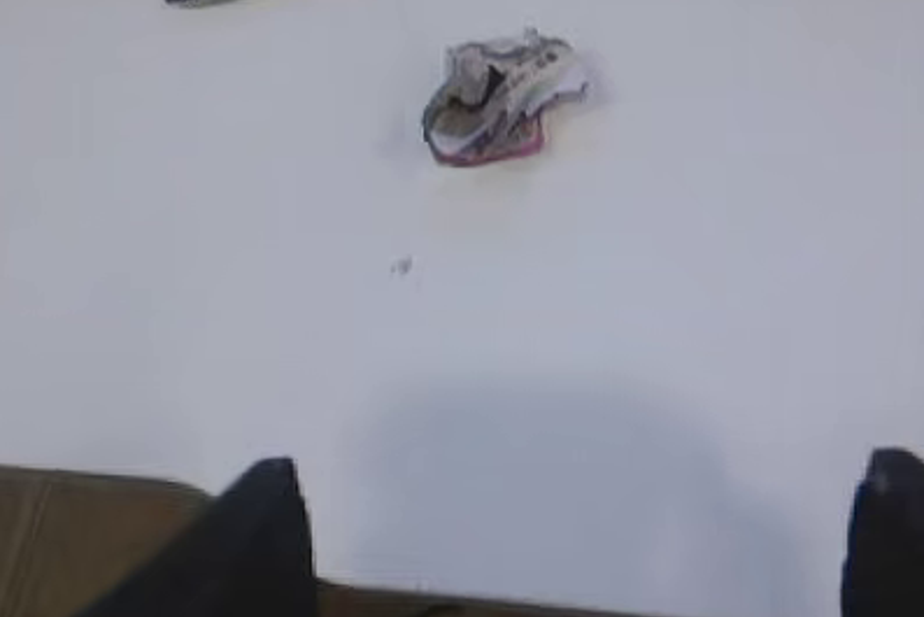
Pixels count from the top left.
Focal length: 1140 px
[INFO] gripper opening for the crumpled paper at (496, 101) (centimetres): 3.8
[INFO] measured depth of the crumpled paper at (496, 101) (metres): 0.354
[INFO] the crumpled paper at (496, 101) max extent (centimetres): 5.4
